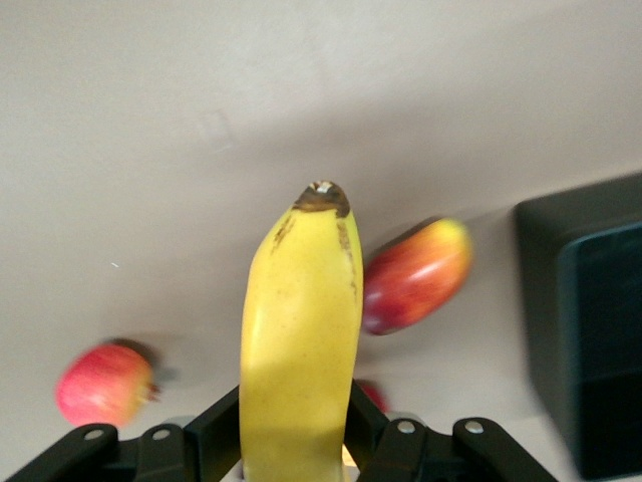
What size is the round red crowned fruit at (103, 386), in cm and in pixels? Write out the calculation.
Actual size ≈ 7.7 cm
Edges: (76, 359), (134, 417)
Size in the image = √((134 − 76)² + (417 − 359)²) = 82 px
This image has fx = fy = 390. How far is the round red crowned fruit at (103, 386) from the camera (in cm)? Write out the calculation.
Depth = focal length × actual size ÷ size in the image = 390 × 7.7 ÷ 82 = 36.6 cm
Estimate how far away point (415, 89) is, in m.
0.30
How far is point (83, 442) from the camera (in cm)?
10.3
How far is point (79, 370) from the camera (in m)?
0.35
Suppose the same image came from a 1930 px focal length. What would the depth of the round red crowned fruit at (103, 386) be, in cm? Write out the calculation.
Depth = focal length × actual size ÷ size in the image = 1930 × 7.7 ÷ 82 = 181.2 cm
